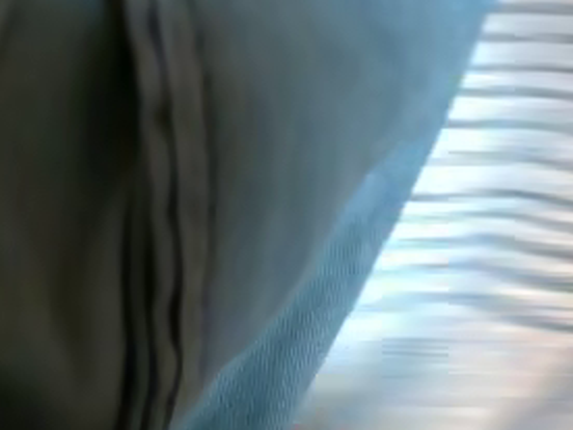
Q: Depth to the spot at pixel [189, 115], please. Measure in cm.
A: 9.5
Q: How far away from the viewer does the spot at pixel [140, 212] sit in cm?
A: 9.4
Q: What's the camera's distance to the spot at pixel [410, 125] in cm?
A: 10.2
